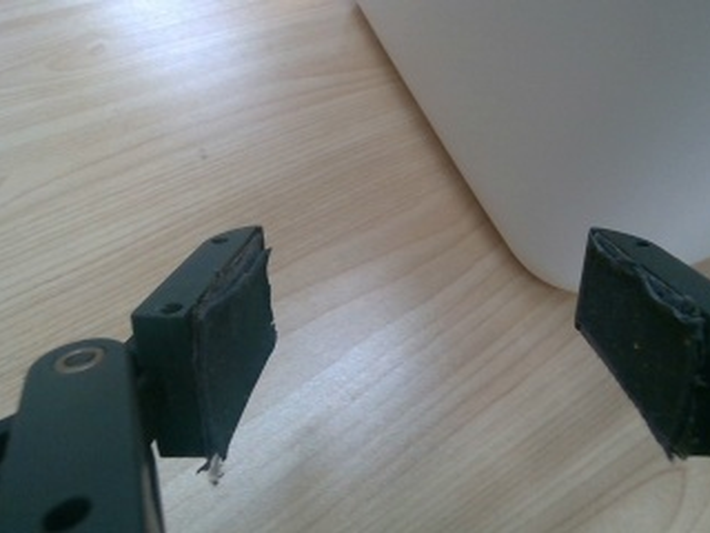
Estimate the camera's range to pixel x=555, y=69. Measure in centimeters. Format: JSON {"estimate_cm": 13.3}
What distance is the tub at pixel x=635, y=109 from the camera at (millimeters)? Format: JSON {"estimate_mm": 116}
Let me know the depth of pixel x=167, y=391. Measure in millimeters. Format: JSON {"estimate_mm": 76}
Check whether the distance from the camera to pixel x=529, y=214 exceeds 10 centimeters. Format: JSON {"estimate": true}
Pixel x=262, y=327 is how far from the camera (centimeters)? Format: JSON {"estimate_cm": 10.7}
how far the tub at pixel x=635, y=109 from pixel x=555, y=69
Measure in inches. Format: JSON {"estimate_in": 1.1}
